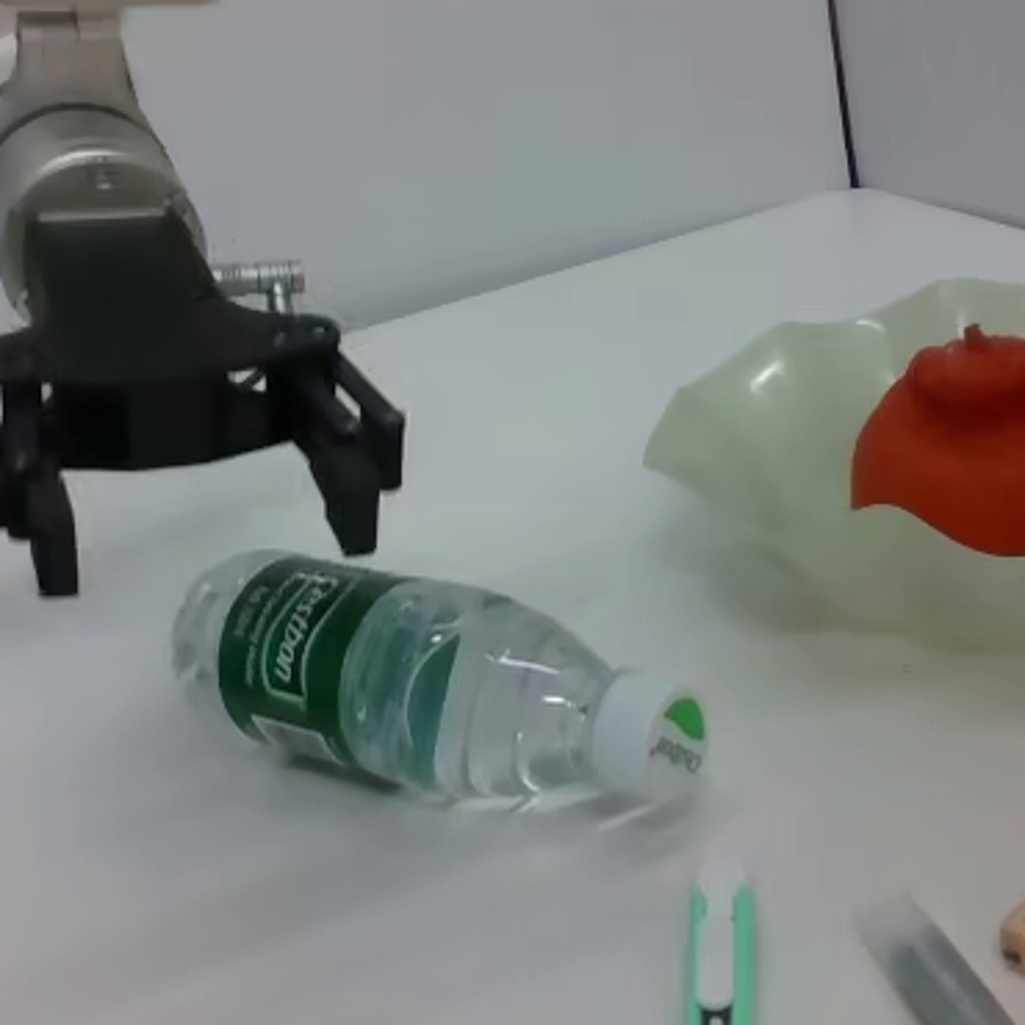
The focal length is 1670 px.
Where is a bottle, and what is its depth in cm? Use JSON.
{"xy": [436, 688], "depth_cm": 46.5}
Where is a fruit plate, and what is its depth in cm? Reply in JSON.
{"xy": [763, 433], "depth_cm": 61.3}
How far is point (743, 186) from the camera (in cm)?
102.1
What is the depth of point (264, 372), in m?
0.38
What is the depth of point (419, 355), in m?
0.90
